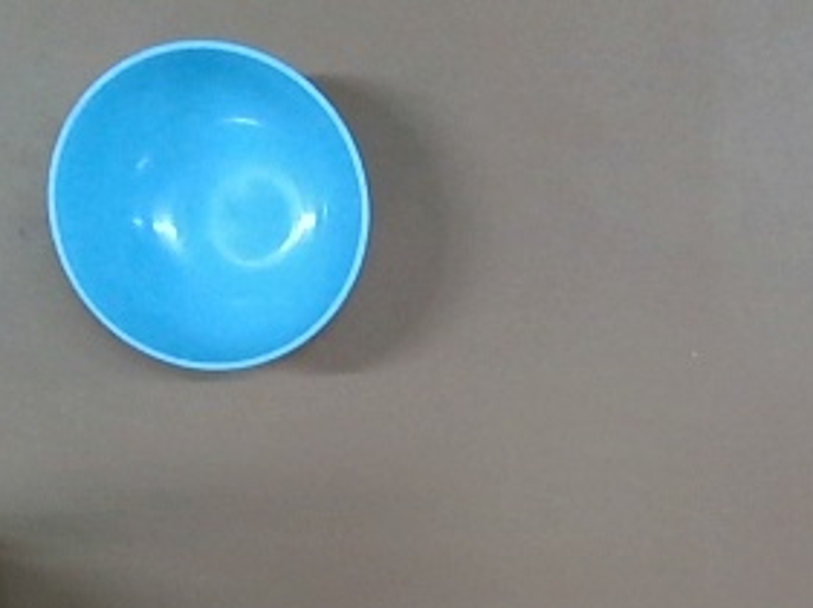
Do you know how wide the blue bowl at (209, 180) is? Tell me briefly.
Probably around 5.2 inches.
